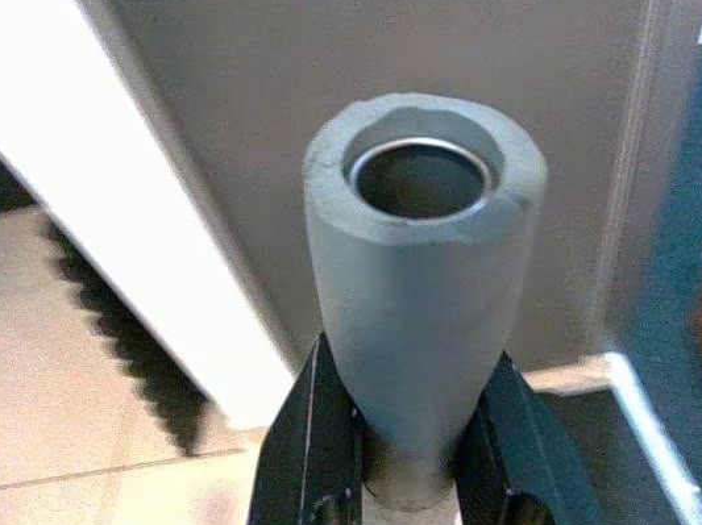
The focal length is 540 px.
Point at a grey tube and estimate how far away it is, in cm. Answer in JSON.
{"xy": [426, 184], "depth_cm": 6.9}
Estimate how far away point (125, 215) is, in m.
0.565
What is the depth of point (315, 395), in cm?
7.7
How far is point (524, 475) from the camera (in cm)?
6.8
